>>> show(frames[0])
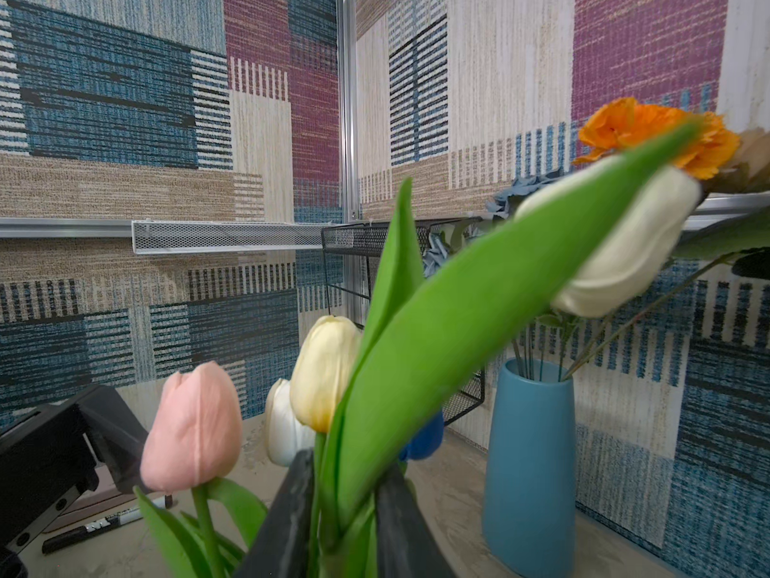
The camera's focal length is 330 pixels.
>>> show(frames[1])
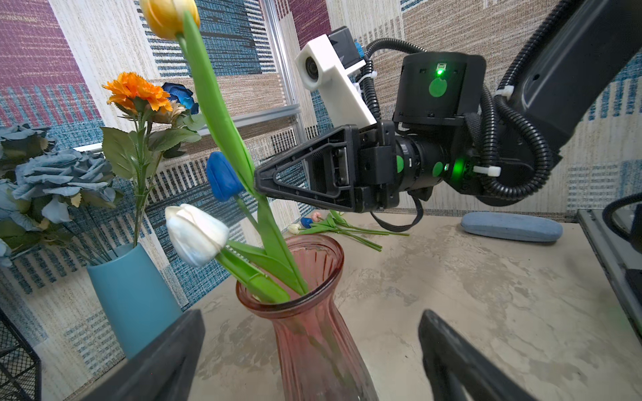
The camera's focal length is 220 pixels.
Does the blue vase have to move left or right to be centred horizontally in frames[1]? right
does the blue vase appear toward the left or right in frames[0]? right
